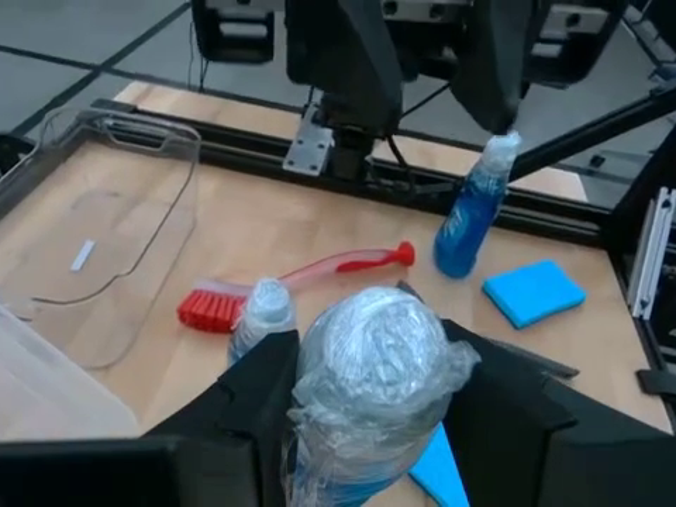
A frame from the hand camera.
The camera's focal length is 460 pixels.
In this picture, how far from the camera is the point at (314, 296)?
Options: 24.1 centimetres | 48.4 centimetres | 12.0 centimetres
48.4 centimetres
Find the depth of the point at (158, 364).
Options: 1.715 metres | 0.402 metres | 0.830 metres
0.402 metres
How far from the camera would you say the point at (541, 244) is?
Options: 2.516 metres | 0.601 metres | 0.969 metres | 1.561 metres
0.601 metres
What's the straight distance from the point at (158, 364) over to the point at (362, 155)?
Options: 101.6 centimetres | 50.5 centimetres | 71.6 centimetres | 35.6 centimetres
35.6 centimetres
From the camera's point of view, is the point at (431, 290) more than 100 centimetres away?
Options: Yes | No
No
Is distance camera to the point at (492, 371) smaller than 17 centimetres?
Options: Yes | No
Yes
